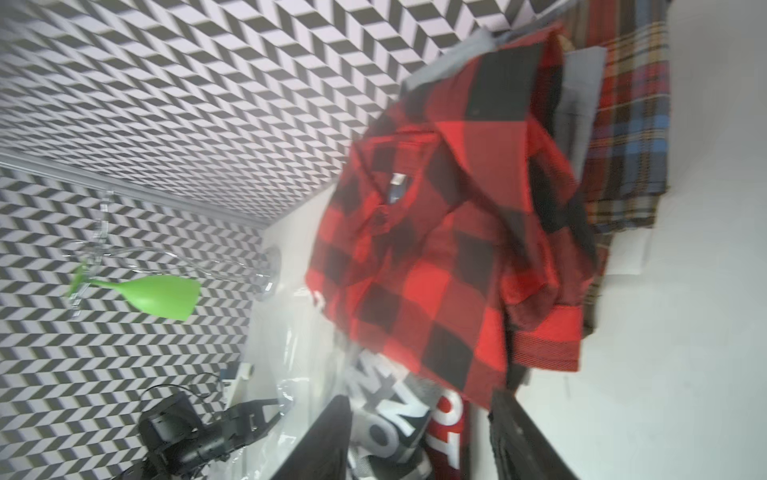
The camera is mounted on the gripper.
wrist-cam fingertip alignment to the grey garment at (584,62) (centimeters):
11.6 to the right, 10.9 up
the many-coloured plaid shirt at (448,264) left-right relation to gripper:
right
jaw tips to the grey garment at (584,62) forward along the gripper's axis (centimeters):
14.1
